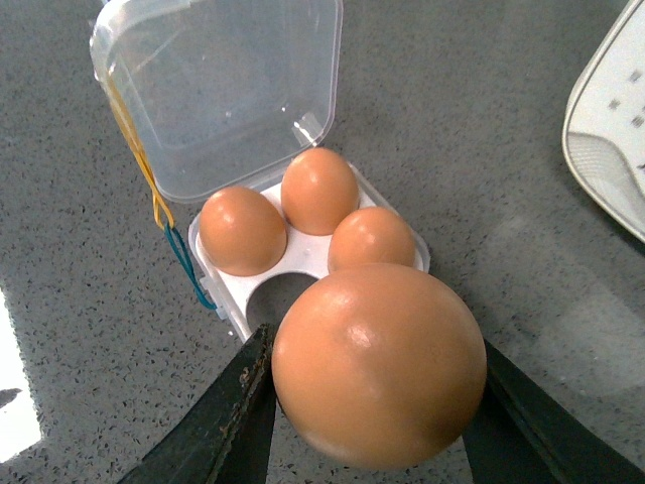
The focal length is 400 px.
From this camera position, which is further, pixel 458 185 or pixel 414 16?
pixel 414 16

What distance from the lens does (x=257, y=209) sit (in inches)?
7.49

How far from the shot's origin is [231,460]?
64 millimetres

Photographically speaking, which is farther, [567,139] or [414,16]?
[414,16]

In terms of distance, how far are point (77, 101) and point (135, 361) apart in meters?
0.235

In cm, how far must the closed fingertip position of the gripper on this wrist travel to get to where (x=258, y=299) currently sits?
10.5

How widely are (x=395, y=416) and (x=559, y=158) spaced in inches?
11.07

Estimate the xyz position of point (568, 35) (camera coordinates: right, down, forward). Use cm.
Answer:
(22.9, -19.7, 37.1)

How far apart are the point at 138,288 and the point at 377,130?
0.650ft

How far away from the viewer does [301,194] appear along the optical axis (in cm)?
20.1

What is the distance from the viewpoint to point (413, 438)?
0.069 meters

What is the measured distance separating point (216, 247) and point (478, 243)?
0.156 metres

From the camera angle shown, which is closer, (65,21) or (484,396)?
(484,396)

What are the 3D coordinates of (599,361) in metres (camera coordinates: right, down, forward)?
(0.142, 0.059, 0.205)

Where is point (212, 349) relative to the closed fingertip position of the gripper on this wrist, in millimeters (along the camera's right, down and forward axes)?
(-65, 30, 106)

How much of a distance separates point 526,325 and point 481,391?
0.163 meters

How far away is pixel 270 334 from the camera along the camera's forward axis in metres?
0.093

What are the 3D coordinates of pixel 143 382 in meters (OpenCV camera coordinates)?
(-0.089, 0.067, 0.198)

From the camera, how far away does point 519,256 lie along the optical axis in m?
0.240

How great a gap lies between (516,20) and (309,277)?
35.6cm

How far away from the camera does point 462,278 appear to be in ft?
0.760

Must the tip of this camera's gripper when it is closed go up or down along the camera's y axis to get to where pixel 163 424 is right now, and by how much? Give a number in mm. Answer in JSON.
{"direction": "down", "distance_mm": 61}

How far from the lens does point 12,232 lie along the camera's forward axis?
24.9 centimetres

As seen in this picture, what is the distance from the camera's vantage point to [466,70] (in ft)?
1.126

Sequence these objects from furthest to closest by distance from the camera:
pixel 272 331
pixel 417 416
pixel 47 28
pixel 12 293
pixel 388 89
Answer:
pixel 47 28 → pixel 388 89 → pixel 12 293 → pixel 272 331 → pixel 417 416

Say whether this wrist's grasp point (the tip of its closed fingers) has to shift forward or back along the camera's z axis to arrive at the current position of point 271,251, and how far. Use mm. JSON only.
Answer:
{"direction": "forward", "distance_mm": 94}

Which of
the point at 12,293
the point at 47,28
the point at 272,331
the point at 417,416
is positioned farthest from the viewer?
the point at 47,28
